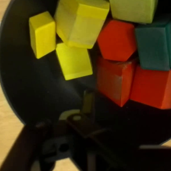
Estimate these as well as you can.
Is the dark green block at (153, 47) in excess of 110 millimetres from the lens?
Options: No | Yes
Yes
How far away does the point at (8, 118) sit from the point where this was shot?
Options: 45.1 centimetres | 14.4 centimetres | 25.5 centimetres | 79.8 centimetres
25.5 centimetres
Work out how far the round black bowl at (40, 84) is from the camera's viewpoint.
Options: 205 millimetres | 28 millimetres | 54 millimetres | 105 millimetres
205 millimetres
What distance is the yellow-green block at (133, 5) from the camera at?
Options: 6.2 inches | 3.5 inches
6.2 inches
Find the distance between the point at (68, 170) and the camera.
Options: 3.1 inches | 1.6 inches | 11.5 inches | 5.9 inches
11.5 inches
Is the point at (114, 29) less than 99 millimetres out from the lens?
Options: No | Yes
No
